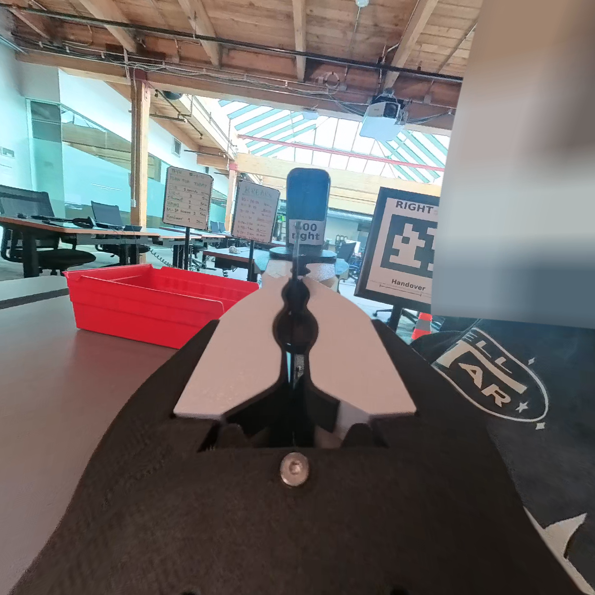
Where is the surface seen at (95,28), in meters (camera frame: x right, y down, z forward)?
(-2.953, -3.937, 3.656)

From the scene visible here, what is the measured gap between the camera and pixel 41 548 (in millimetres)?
158

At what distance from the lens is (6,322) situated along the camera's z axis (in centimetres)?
43.2

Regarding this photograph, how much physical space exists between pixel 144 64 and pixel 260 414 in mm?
5503

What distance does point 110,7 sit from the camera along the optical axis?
123.72 inches

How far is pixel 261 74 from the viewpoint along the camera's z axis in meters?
3.756

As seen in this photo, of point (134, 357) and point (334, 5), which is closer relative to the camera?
point (134, 357)

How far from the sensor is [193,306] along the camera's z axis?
400mm

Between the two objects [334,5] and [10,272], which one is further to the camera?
[10,272]

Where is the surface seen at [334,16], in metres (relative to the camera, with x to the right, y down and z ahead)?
(0.422, -3.204, 2.844)

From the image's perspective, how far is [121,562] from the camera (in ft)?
0.127

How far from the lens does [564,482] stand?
6.02 inches

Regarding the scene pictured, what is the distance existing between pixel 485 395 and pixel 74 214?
6245 mm

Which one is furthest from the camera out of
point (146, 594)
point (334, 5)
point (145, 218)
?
point (145, 218)

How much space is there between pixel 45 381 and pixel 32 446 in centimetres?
11.6

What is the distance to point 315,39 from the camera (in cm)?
320.1

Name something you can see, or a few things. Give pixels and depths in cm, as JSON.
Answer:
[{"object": "brown table", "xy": [48, 370], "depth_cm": 32.7}, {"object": "red bin", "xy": [145, 299], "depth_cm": 40.7}, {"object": "thin black strip", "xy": [295, 254], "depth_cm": 14.0}]
